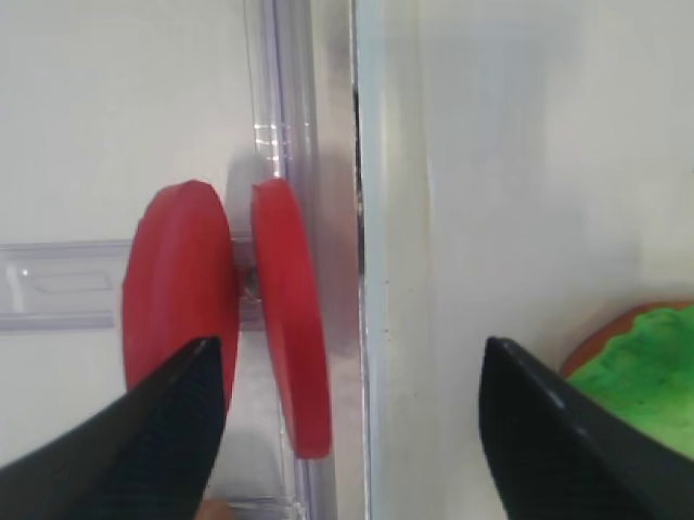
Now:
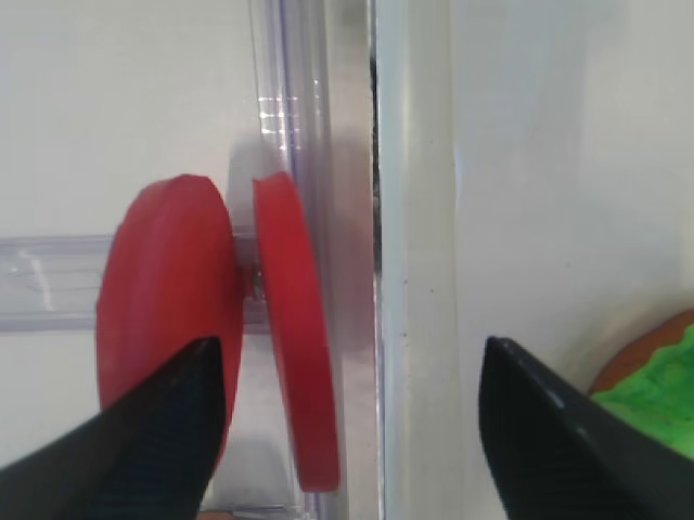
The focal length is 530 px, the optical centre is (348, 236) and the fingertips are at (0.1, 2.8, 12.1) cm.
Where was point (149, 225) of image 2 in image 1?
[164, 226]
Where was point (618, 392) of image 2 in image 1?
[575, 378]
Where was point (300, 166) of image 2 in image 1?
[292, 174]
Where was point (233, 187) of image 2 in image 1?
[230, 197]
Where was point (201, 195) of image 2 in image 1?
[206, 200]
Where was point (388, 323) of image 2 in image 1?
[371, 320]
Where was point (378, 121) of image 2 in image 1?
[360, 137]
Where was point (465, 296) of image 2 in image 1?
[442, 294]
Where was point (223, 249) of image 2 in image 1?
[223, 252]
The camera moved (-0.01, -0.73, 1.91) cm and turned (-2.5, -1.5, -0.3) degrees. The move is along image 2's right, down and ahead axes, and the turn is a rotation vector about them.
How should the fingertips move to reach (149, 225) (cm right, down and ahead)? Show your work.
Same point in image 1: (164, 226)
Lens distortion: small
Corrected for the turn = (164, 226) rotated by (2.5, 1.5, 0.3) degrees = (179, 202)
Disparity in x = 179 − 149 = 30 px
Pixels from centre = 179 − 348 = -169 px
Depth = (focal length × move right − pixels from centre × move ahead) / disparity = (530 × (-0.01) − (-169) × 1.91) / 30 = (-5.3 − (-322.79)) / 30 = 317.49 / 30 = 10.6 cm
Right of the camera = (x − centre x) × depth / focal length = (149 − 348) × 10.6 / 530 = -4.0 cm
Down from the camera = (y − centre y) × depth / focal length = (225 − 236) × 10.6 / 530 = -0.2 cm
From the fingertips = (right, down, depth) − fingertips = (-4.0, -0.2, 10.6) − (0.1, 2.8, 12.1) = (-4.1, -3.0, -1.5) cm
Is that point where the fingertips would close? no
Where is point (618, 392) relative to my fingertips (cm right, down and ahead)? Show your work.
Same point in image 1: (575, 378)
Lens distortion: small
Corrected for the turn = (575, 378) rotated by (2.5, 1.5, 0.3) degrees = (588, 356)
Disparity in y = 356 − 392 = -36 px
Pixels from centre = 356 − 236 = 120 px
Depth = (focal length × move down − pixels from centre × move ahead) / disparity = (530 × (-0.73) − 120 × 1.91) / (-36) = (-386.9 − 229.2) / (-36) = -616.1 / (-36) = 17.1 cm
Right of the camera = (x − centre x) × depth / focal length = (618 − 348) × 17.1 / 530 = 8.7 cm
Down from the camera = (y − centre y) × depth / focal length = (392 − 236) × 17.1 / 530 = 5.0 cm
From the fingertips = (right, down, depth) − fingertips = (8.7, 5.0, 17.1) − (0.1, 2.8, 12.1) = (8.6, 2.2, 5.0) cm
Is that point where the fingertips would close? no
